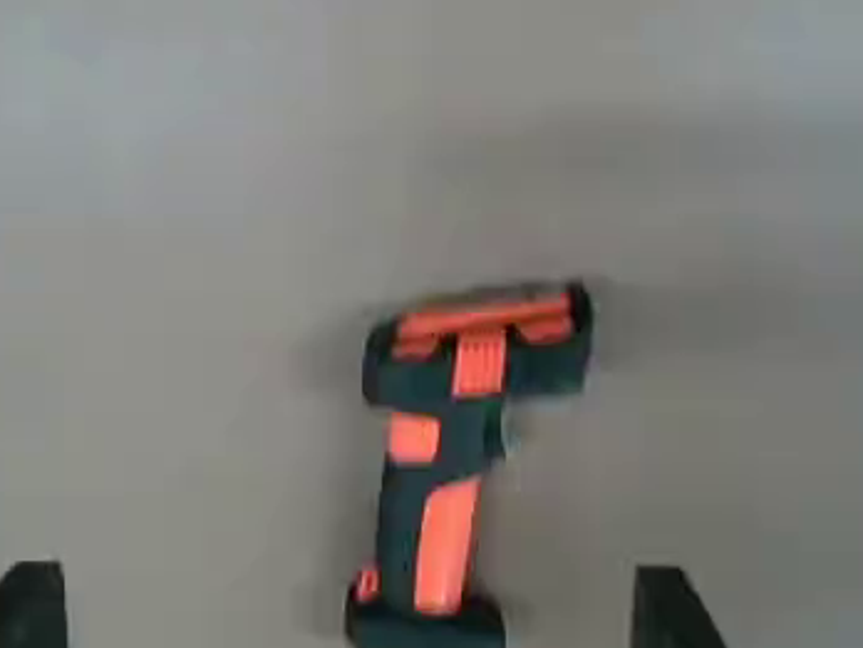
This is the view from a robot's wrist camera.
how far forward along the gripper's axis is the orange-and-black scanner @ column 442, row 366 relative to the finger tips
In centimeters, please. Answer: 26.0 cm.
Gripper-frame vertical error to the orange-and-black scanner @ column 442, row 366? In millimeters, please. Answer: 25 mm down.
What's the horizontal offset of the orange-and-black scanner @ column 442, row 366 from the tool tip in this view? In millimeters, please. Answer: 20 mm to the right.
